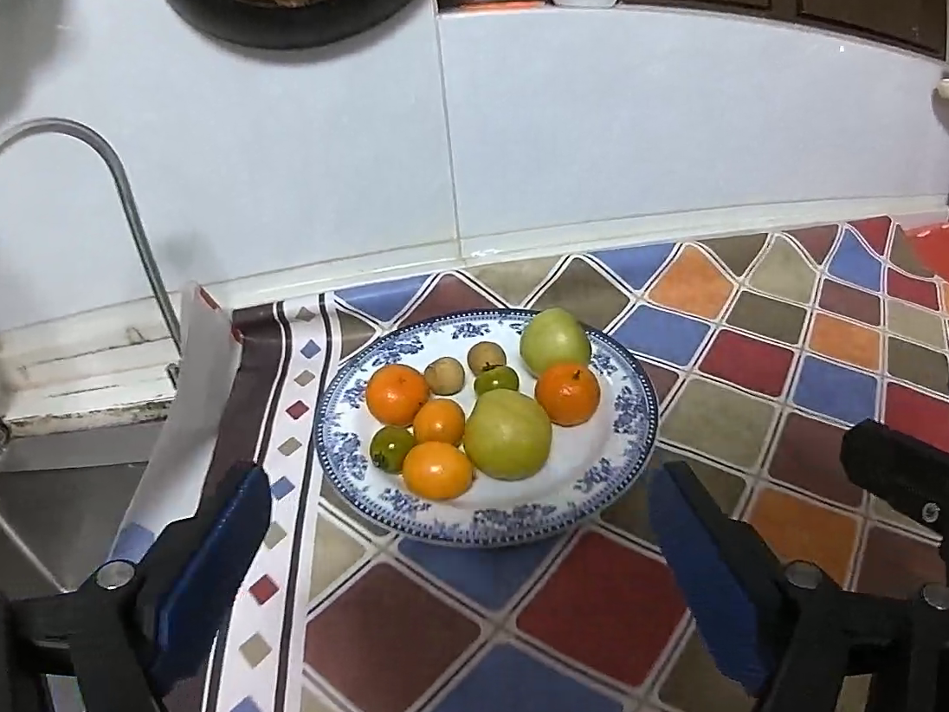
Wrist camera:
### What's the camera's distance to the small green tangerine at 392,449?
29.5 cm

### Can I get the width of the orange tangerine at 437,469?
3.8 cm

